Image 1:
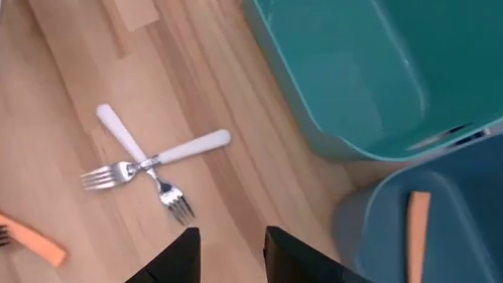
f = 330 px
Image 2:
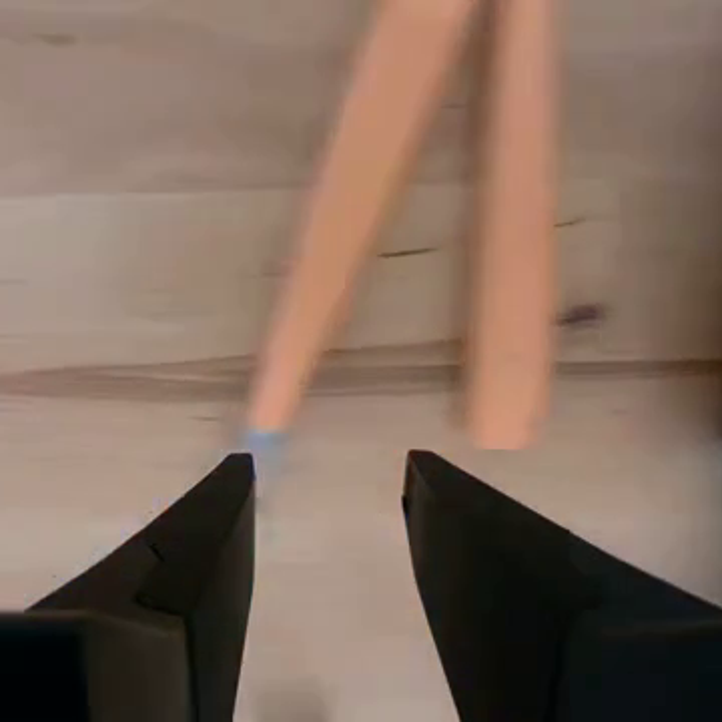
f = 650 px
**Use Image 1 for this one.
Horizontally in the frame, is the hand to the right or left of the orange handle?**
right

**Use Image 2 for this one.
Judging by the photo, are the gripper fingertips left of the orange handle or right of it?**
left

